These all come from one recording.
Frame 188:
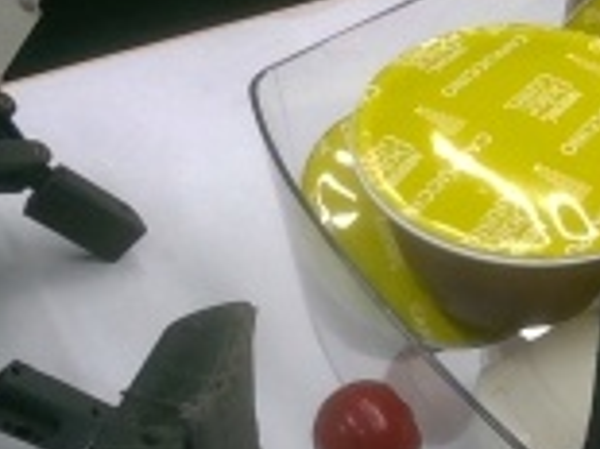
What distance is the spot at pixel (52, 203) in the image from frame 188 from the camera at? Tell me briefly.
I'd estimate 0.309 meters.
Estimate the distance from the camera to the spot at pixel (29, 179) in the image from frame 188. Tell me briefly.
It's about 0.308 meters away.
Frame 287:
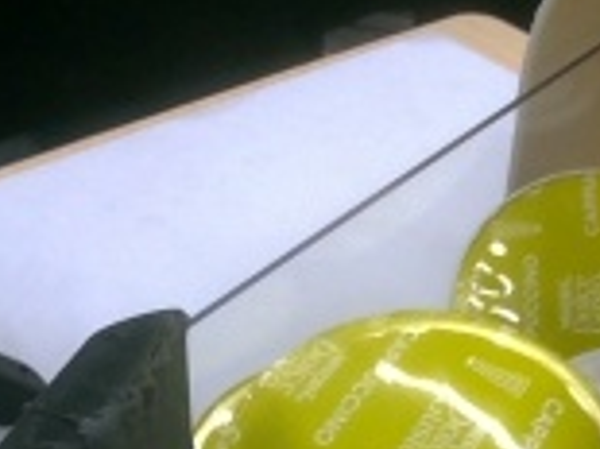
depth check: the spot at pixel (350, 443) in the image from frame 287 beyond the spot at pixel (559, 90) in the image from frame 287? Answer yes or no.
No
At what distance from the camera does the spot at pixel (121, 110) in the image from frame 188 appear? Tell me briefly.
0.405 meters.
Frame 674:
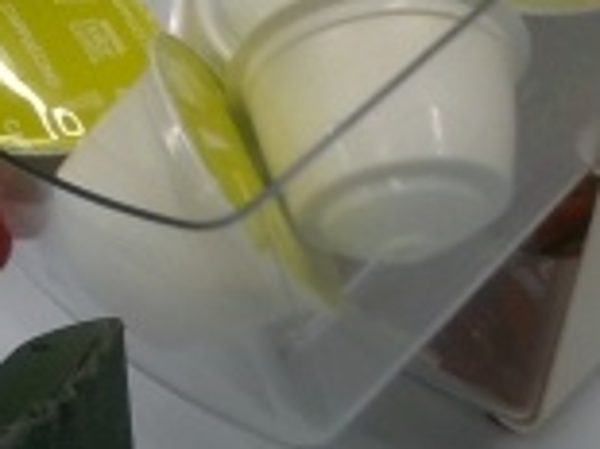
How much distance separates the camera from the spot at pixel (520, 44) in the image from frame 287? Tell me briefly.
I'd say 0.521 meters.
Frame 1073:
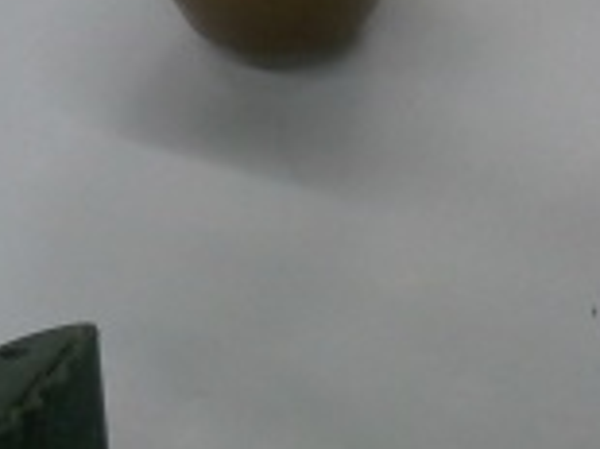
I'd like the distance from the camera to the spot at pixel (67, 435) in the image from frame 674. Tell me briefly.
0.078 meters, roughly.
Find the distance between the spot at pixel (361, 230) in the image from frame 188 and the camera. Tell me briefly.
0.152 meters or so.
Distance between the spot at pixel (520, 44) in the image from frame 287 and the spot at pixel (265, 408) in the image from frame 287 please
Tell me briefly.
Roughly 0.470 meters in a straight line.
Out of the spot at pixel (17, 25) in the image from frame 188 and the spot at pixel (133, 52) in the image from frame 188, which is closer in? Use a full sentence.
That's the spot at pixel (17, 25) in the image from frame 188.
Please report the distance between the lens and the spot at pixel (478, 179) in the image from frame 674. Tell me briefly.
It's roughly 0.130 meters from the lens.
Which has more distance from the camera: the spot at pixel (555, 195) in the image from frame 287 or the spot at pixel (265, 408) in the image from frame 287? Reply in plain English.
Probably the spot at pixel (555, 195) in the image from frame 287.
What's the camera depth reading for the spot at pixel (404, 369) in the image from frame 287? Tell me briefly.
0.096 meters.
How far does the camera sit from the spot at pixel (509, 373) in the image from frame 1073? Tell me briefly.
Depth: 0.120 meters.
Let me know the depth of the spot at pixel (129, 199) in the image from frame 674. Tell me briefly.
0.125 meters or so.
